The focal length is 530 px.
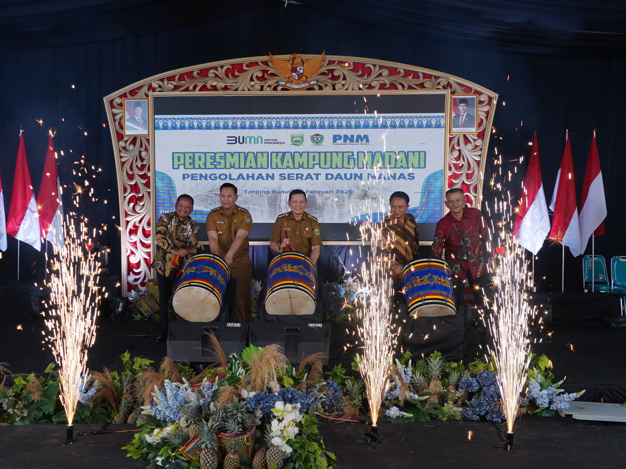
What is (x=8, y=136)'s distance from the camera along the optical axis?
242 inches

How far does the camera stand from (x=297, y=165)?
5.88 meters

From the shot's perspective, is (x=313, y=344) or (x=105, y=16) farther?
(x=105, y=16)

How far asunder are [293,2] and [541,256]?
13.4 feet

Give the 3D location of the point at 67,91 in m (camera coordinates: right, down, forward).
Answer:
(-2.93, -1.71, 6.10)

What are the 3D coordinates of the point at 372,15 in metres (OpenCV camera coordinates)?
(0.62, -2.30, 5.56)

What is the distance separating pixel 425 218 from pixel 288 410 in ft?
13.3

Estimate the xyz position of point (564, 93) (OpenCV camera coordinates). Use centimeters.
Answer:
(288, -163, 626)

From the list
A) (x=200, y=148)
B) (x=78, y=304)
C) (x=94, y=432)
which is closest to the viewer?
(x=94, y=432)

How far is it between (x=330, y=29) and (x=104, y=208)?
3.38m

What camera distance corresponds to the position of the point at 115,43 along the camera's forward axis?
6067 mm

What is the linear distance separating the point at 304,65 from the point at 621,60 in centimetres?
367

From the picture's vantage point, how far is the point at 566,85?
626 centimetres

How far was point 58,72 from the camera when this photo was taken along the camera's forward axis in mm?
6106

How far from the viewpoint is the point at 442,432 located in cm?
286

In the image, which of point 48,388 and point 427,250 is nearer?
point 48,388

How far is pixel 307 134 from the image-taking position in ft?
19.2

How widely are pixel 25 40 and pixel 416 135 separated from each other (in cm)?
440

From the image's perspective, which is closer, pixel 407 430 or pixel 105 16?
pixel 407 430

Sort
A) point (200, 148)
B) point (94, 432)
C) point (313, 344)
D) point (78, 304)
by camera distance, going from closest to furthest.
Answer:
point (94, 432), point (313, 344), point (78, 304), point (200, 148)

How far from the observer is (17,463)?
2.38m

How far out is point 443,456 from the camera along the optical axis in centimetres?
255

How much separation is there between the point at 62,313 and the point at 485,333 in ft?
10.8
